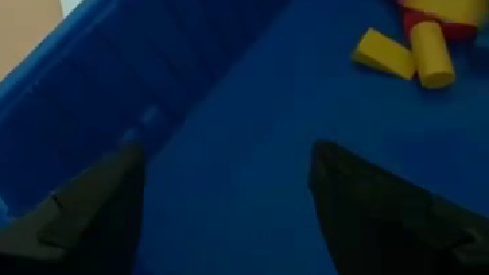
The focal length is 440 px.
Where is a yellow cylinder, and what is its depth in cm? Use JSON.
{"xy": [437, 76], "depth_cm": 40.0}
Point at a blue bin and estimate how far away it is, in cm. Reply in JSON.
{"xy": [194, 64], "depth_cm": 45.9}
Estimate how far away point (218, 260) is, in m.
0.410
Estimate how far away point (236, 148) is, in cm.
46.2
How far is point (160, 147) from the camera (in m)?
0.489
